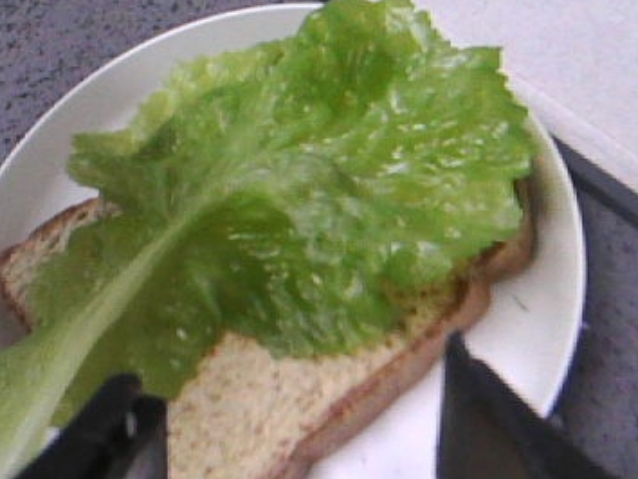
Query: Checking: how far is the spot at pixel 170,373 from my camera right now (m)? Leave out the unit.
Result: 0.234
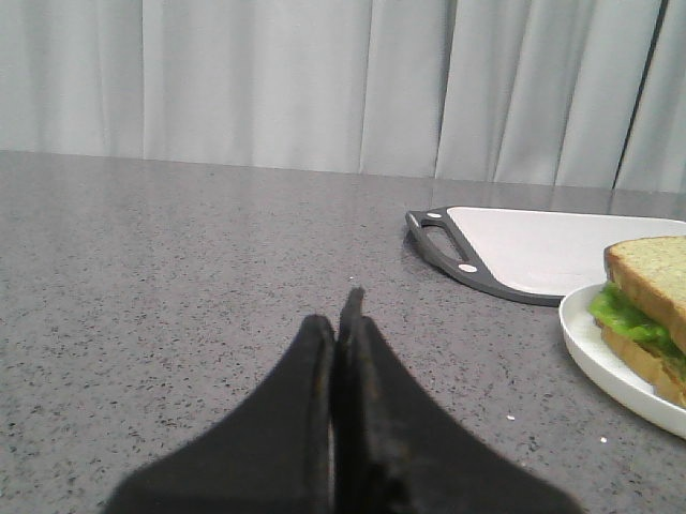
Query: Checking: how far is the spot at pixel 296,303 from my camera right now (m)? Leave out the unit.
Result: 0.372
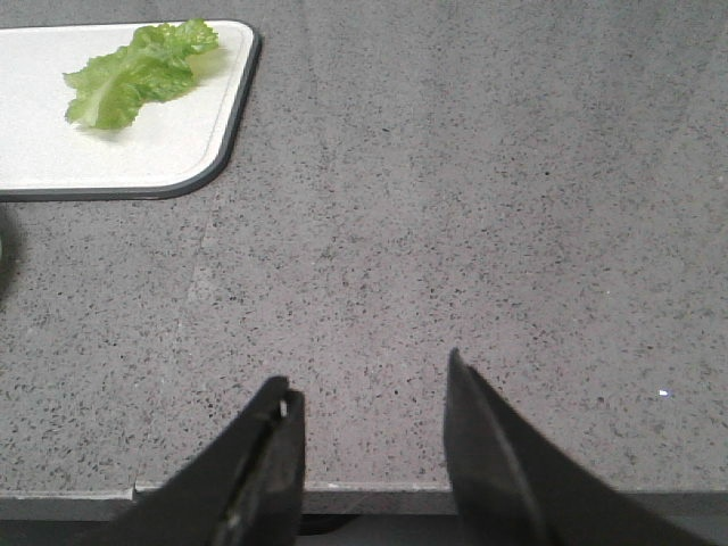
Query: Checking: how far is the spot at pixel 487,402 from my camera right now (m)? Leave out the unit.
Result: 0.095
